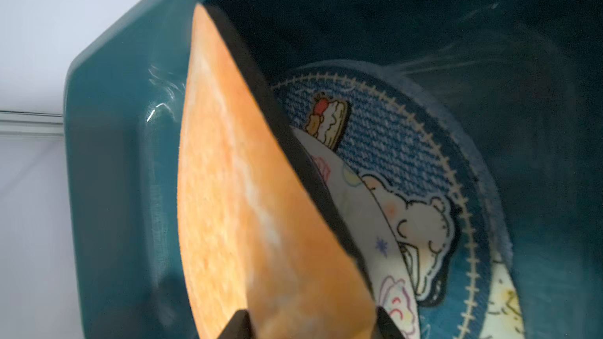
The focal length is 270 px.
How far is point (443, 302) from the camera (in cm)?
10.9
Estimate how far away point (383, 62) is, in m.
0.12
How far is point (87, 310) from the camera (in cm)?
23.4
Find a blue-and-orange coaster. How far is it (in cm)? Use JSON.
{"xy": [404, 174], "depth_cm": 11.2}
